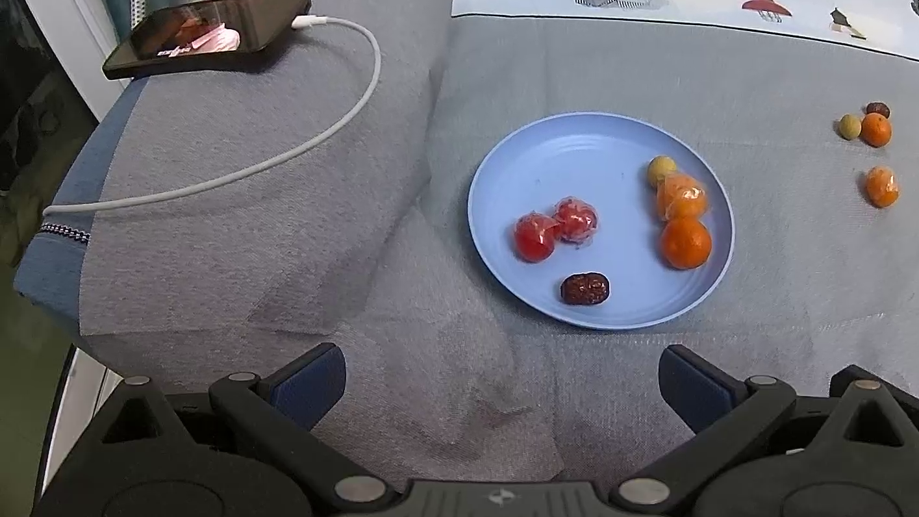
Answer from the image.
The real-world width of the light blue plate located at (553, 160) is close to 20.1 centimeters.
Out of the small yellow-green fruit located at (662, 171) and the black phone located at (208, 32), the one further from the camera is the small yellow-green fruit.
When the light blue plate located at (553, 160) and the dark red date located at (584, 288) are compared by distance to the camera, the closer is the dark red date.
